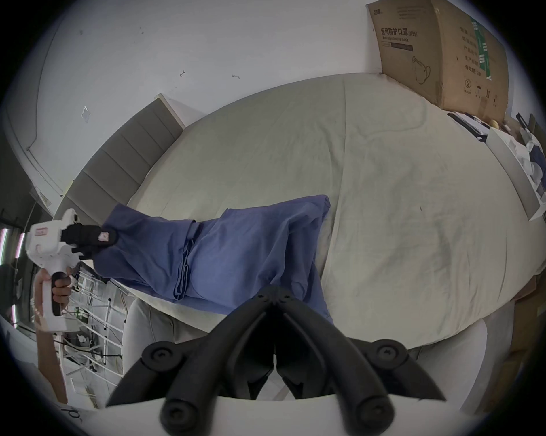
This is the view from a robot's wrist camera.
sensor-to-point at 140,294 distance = 0.286 metres
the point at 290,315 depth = 0.070 metres
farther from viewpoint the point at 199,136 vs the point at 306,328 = the point at 199,136
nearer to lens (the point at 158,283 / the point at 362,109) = the point at 158,283
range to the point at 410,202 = 0.192 metres
